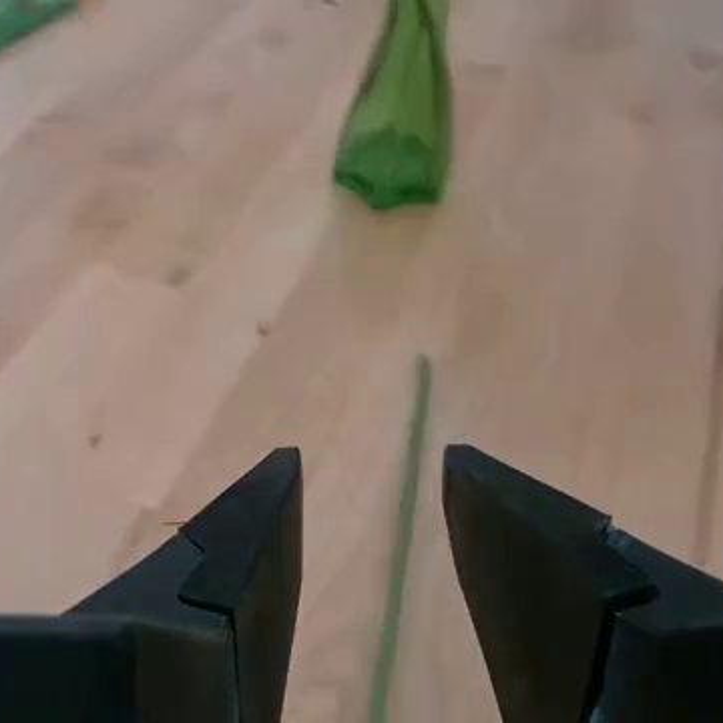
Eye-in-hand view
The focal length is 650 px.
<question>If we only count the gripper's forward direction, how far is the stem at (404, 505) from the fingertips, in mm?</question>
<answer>120 mm.</answer>
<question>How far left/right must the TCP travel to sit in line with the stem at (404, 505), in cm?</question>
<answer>Right: 2.6 cm.</answer>
